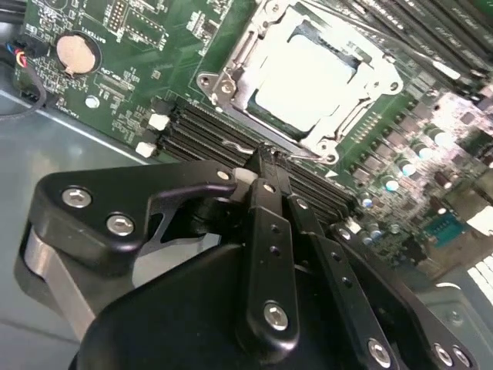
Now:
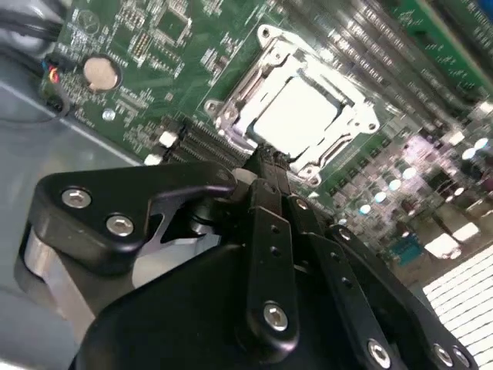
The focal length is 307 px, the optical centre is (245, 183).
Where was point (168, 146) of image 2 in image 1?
[159, 129]
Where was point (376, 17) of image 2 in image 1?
out of view
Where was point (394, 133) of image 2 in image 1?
[421, 93]
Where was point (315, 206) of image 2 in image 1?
[334, 187]
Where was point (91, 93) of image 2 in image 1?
[69, 79]
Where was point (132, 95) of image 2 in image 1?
[115, 76]
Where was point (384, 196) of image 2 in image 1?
[413, 170]
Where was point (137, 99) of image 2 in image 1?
[121, 80]
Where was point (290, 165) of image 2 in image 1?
[302, 142]
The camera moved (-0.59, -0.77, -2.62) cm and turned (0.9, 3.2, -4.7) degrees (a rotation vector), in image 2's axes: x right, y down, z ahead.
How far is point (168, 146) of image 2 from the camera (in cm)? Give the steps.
Match in image 1: (159, 129)
Lens distortion: small
With the camera's turn undone = (159, 129) rotated by (-0.9, -3.2, 4.7) degrees = (145, 125)
Shift in x = 145 - 168 = -23 px
Pixels from centre = 145 - 245 = -100 px
Depth = (focal length * move right - pixels from centre * move ahead) / shift = (307 * (-0.59) - (-100) * (-2.62)) / (-23) = (-181.13 - 262) / (-23) = -443.13 / (-23) = 19.3 cm
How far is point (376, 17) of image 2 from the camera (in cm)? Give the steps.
Match in image 1: out of view, so can't triangulate
Depth by eye: about 17.0 cm
